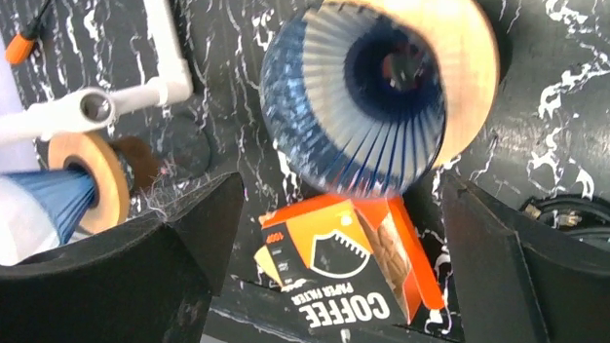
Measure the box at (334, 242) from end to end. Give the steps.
Actual span ≈ 13.9 cm
Edges: (315, 197), (369, 324)
Apparent span = √((369 - 315)² + (324 - 197)²) = 138 px
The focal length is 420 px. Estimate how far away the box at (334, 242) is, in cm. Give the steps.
Distance from the camera = focal length · actual span / apparent span = 420 · 13.9 / 138 = 42.3 cm
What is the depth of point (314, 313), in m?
0.459
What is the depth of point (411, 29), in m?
0.226
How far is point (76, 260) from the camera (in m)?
0.072
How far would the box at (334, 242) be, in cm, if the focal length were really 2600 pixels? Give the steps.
Distance from the camera = focal length · actual span / apparent span = 2600 · 13.9 / 138 = 261.9 cm
